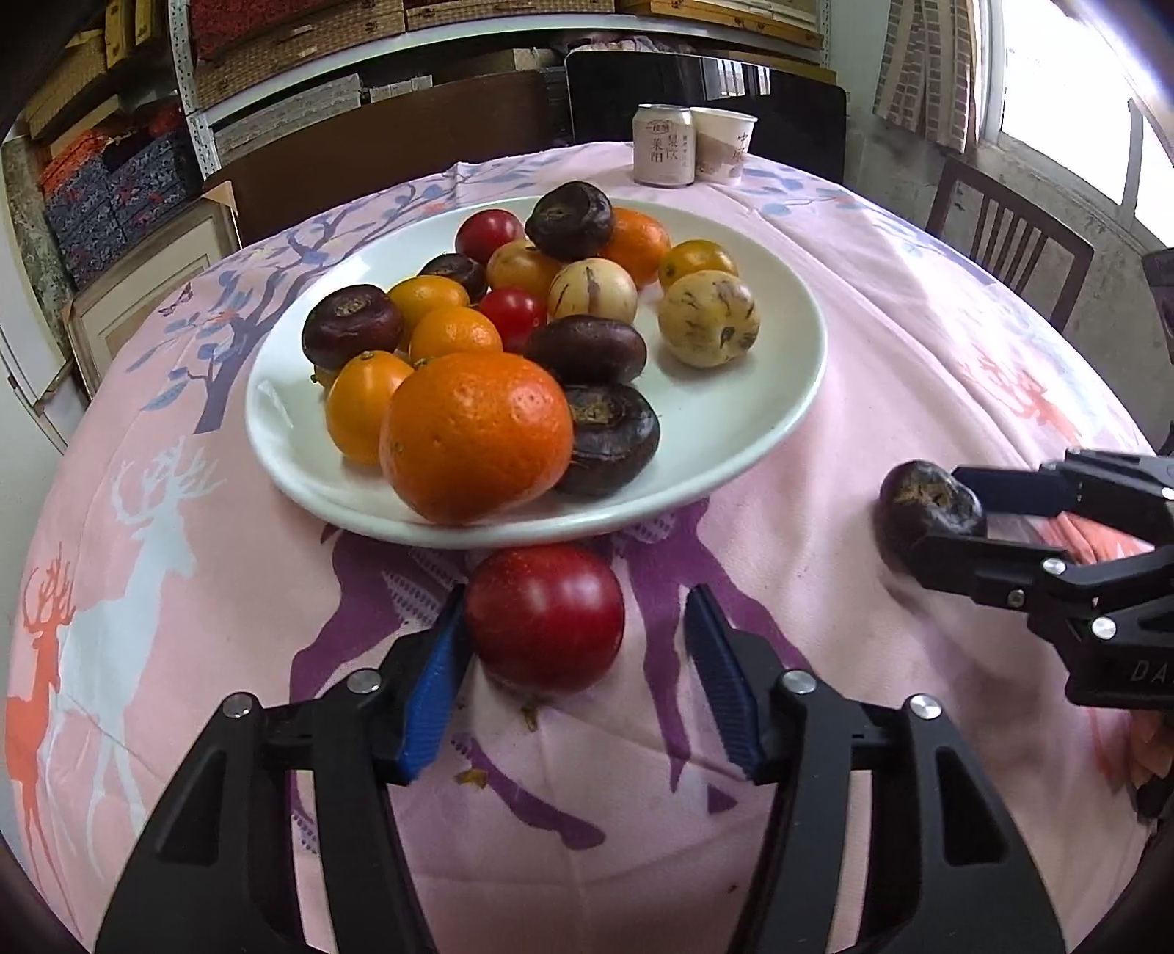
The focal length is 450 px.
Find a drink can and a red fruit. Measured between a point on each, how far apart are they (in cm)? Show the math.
Drink can: pixel (662, 145), depth ~ 34.9 cm
Red fruit: pixel (545, 617), depth ~ 9.3 cm
Difference in the image plane ~ 37.2 cm
Depth difference = 34.9 - 9.3 = 25.6 cm
Total distance = sqrt(difference in the image plane**2 + depth difference**2) = sqrt(37.2**2 + 25.6**2) = 45.2 cm
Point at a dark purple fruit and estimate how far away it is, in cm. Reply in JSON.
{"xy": [929, 507], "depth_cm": 11.4}
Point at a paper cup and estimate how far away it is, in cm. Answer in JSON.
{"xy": [723, 145], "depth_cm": 35.4}
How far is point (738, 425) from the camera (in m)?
0.152
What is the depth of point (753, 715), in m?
0.069
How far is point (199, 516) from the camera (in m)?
0.150
